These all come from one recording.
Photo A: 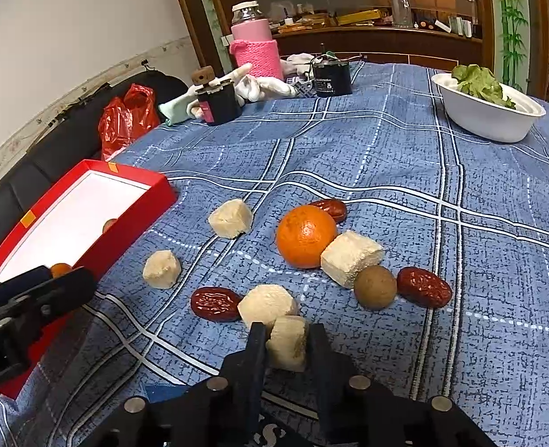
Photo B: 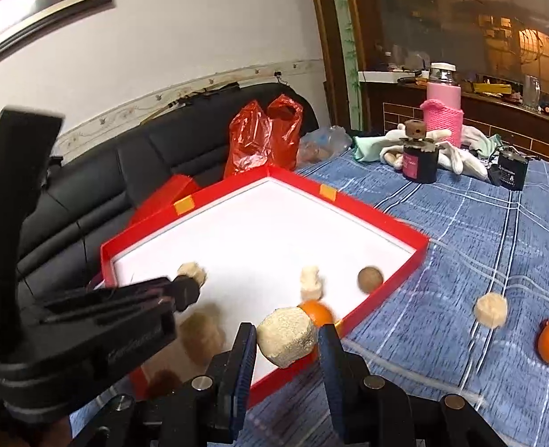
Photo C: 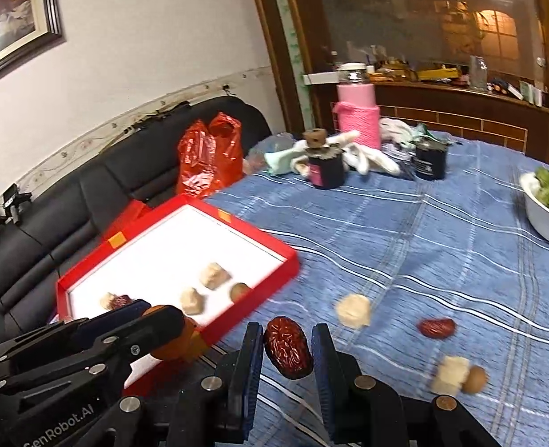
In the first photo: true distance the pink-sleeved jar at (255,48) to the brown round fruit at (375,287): 454 millimeters
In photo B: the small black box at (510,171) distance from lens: 316 millimeters
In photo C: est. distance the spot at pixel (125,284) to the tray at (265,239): 198 millimeters
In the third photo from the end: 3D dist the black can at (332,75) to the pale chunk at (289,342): 385 millimeters
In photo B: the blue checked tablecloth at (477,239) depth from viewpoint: 243 millimeters
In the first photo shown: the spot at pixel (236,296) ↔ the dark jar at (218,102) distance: 318 millimeters
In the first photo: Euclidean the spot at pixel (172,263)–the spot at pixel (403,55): 1137 millimeters
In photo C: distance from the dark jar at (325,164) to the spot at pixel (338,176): 30 millimeters
